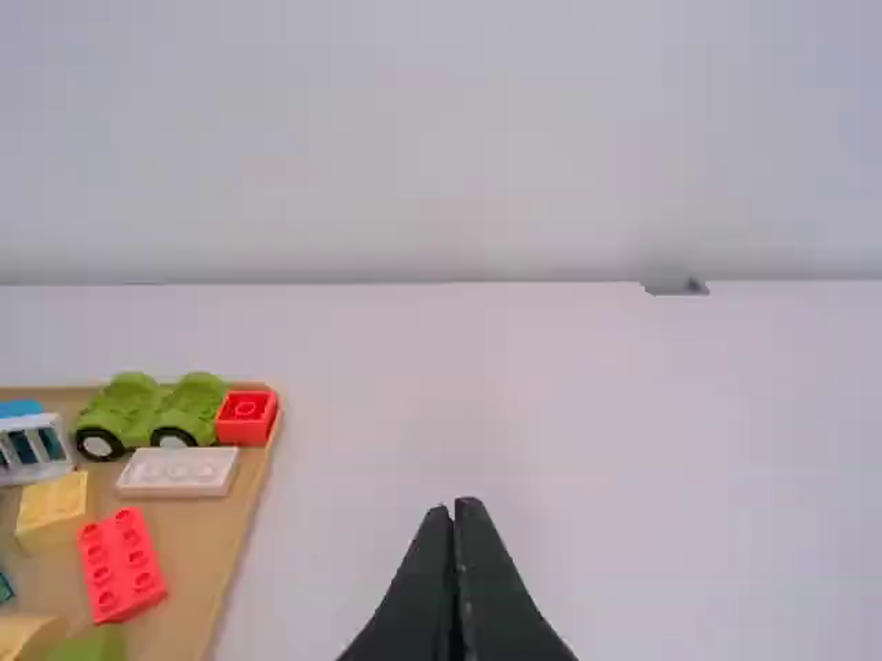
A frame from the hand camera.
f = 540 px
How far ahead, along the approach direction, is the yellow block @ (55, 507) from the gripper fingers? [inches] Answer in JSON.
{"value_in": 6.1}
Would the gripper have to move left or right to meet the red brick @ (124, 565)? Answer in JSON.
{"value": "left"}
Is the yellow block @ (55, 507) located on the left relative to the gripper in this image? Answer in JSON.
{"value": true}
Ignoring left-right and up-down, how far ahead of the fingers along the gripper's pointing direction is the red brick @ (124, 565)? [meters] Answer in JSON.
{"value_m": 0.126}
